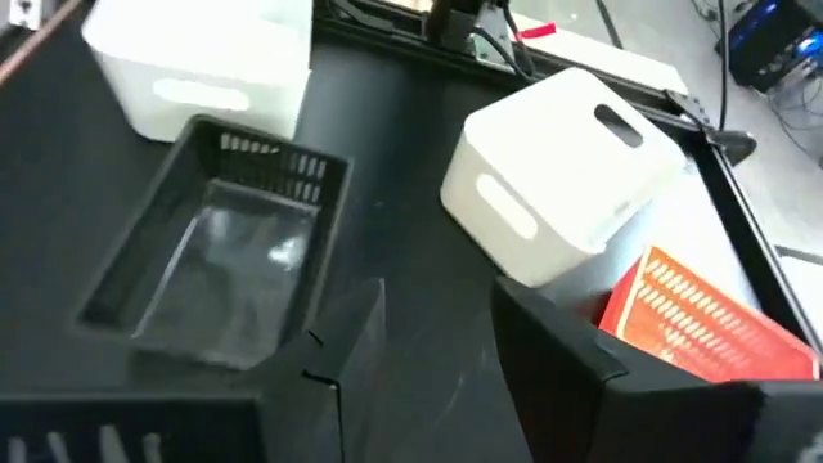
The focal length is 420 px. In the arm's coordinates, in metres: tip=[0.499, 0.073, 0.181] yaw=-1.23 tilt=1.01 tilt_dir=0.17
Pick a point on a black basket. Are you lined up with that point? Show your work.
Black basket: at (212, 259)
Spot straight below the gripper: (347, 436)
Offset right in the picture ≈ -0.103 m
Offset up in the picture ≈ 0.104 m
Picture right, in the arm's axes = (cos(yaw), sin(yaw)) = (cos(-1.23), sin(-1.23)) = (0.334, -0.942)
Picture up, in the arm's axes = (-sin(yaw), cos(yaw)) = (0.942, 0.334)
Move = offset right × picture right + offset up × picture up = -0.103 × (0.334, -0.942) + 0.104 × (0.942, 0.334) = (0.064, 0.132) m
Target = tip + move = (0.499, 0.073) + (0.064, 0.132) = (0.563, 0.205) m
Length of the move = √(0.064² + 0.132²) = 0.147 m
Lined up (within 0.02 m)? 0.147 ≥ 0.02, so no
